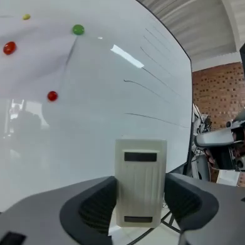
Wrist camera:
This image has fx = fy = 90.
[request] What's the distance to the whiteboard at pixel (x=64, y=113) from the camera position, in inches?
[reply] 8.2
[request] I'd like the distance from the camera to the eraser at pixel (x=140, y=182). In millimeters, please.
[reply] 80
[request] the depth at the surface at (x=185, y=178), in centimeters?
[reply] 6.5
